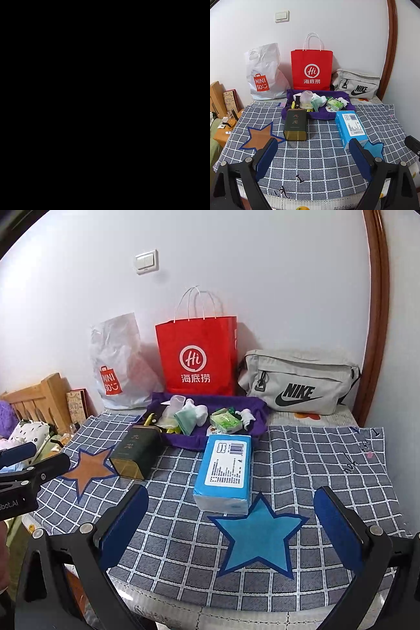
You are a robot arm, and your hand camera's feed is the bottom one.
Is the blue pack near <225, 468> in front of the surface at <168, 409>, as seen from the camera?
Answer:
yes
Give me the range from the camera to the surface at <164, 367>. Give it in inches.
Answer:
24.6 inches from the camera.
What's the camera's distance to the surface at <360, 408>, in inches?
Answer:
About 24.1 inches from the camera.
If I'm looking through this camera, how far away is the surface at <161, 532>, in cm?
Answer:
About 29.8 centimeters.
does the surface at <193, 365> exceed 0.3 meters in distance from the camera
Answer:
yes
